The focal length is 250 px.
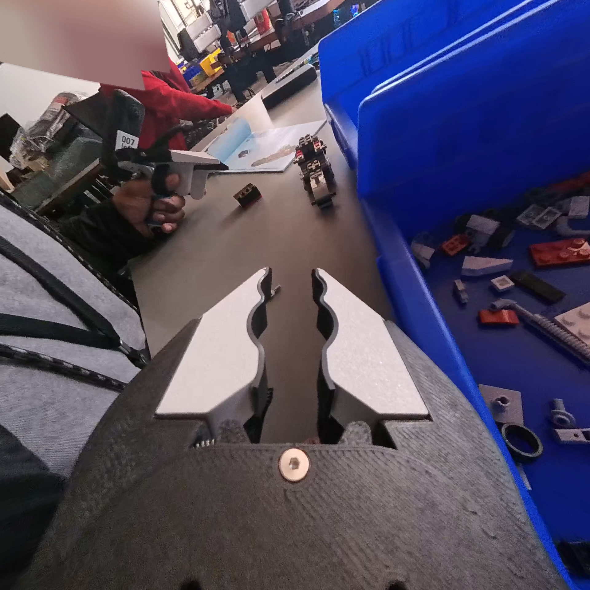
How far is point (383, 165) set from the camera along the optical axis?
6.37 inches

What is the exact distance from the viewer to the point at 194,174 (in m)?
0.399

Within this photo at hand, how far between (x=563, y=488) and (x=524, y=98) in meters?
0.189

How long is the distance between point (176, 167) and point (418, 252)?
357 millimetres

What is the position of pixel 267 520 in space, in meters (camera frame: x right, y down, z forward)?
(-0.005, 0.039, 0.043)

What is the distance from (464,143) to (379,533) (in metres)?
0.195

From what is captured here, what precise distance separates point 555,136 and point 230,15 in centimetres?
145.9

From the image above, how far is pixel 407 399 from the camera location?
6.8 centimetres

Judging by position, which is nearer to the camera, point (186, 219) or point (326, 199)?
point (326, 199)

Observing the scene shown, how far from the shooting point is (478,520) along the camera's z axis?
44 millimetres

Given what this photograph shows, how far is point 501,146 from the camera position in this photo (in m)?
0.153

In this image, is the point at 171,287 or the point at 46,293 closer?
the point at 46,293

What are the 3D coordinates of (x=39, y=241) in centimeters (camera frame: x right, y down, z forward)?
(-23.9, -5.0, 23.1)

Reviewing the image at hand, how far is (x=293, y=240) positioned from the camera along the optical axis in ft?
0.873

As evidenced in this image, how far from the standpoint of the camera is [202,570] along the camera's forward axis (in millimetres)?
38

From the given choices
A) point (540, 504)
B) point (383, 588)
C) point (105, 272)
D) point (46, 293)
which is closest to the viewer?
point (383, 588)

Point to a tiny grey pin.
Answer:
(275,289)

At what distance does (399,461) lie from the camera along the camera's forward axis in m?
0.052
